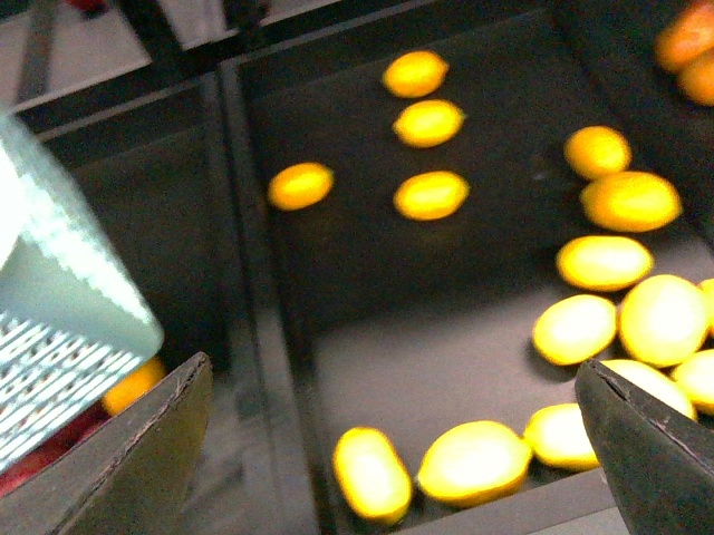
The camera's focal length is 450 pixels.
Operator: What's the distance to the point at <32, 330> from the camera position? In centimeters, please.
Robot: 23.5 cm
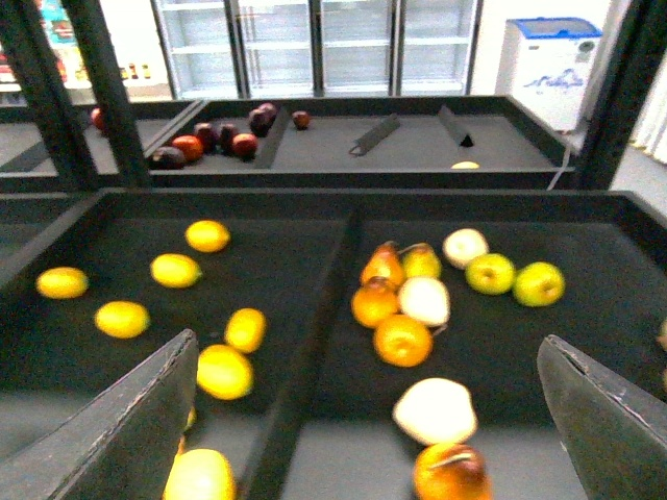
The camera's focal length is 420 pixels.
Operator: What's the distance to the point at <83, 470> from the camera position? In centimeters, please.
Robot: 6.1 cm
